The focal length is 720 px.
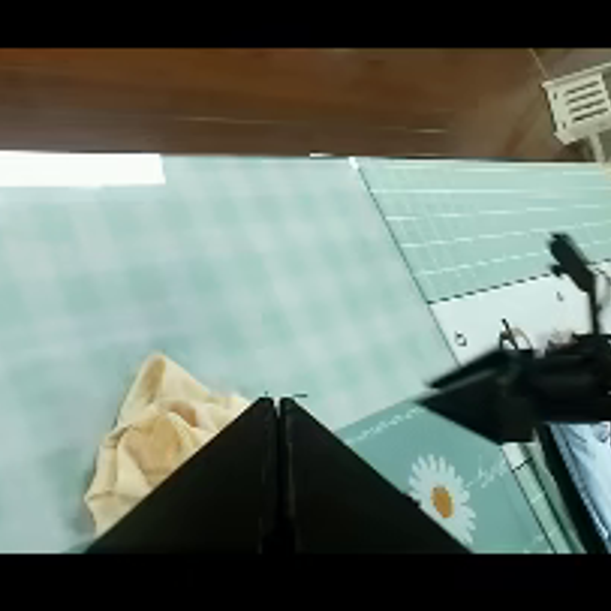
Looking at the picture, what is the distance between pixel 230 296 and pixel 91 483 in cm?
27.6

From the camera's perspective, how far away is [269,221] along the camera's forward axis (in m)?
0.909

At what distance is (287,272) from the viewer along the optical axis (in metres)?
0.886

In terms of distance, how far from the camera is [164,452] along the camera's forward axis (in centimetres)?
64.8

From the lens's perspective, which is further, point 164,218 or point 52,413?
point 164,218

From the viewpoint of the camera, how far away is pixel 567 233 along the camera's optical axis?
1544 mm

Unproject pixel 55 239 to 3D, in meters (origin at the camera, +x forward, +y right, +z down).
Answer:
(0.682, -0.237, -0.063)

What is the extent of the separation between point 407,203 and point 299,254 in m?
0.313

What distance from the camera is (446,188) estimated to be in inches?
50.11

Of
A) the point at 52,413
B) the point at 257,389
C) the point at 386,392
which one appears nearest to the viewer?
the point at 52,413

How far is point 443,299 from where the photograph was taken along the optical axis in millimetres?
1100

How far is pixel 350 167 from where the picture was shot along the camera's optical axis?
3.591 ft

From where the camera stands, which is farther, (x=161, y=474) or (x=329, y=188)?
(x=329, y=188)

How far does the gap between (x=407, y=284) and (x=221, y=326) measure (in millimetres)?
373

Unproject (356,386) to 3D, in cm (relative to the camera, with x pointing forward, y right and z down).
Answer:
(87.5, 6.2, 9.8)

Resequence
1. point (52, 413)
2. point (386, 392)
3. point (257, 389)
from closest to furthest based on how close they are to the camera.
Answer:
point (52, 413) < point (257, 389) < point (386, 392)

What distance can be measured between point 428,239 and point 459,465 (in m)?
0.378

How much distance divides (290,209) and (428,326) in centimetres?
26.7

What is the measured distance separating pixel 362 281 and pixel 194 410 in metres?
0.365

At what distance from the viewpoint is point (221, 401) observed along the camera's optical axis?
2.386 ft

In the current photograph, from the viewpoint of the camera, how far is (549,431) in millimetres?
1065

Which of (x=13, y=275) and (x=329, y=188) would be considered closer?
(x=13, y=275)

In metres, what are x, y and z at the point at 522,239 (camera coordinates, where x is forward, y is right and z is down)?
(1.385, 0.411, -0.126)
